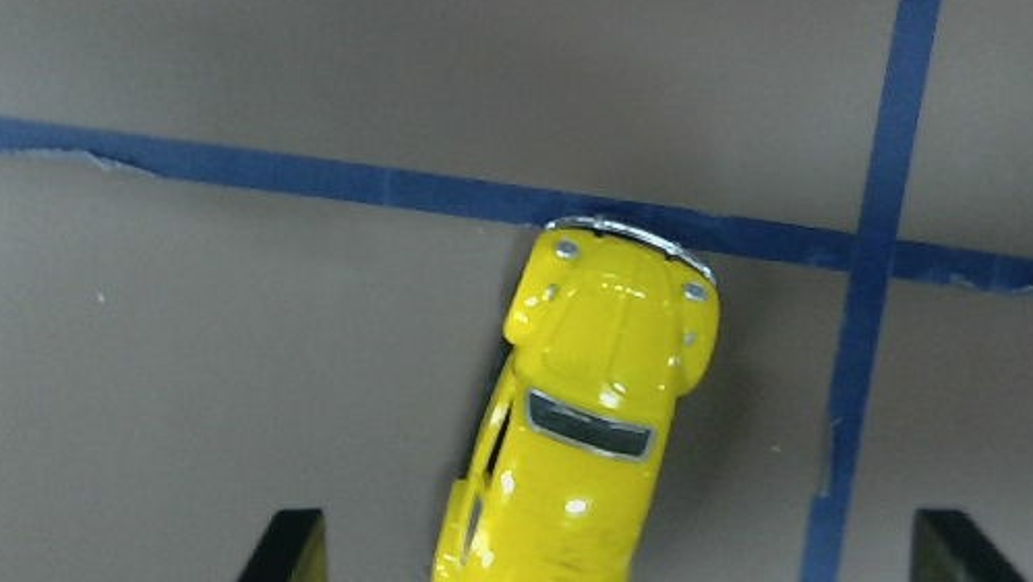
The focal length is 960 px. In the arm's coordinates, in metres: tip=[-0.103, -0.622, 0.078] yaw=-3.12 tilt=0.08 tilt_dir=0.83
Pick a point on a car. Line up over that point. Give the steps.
Car: at (611, 319)
Spot straight below the gripper: (607, 428)
Error right in the image: about 0.001 m
Error up in the image: about 0.022 m
Image right, in the arm's axes = (cos(yaw), sin(yaw)) = (cos(-3.12), sin(-3.12)) = (-1.000, -0.022)
Image up, in the arm's axes = (-sin(yaw), cos(yaw)) = (0.022, -1.000)
Move = error right * image right + error up * image up = 0.001 * (-1.000, -0.022) + 0.022 * (0.022, -1.000) = (-0.001, -0.022) m
Goal = tip + move = (-0.103, -0.622) + (-0.001, -0.022) = (-0.104, -0.644) m
Length of the move = sqrt((-0.001)^2 + (-0.022)^2) = 0.022 m
Lined up to begin with (within 0.02 m)? 0.022 >= 0.02, so no
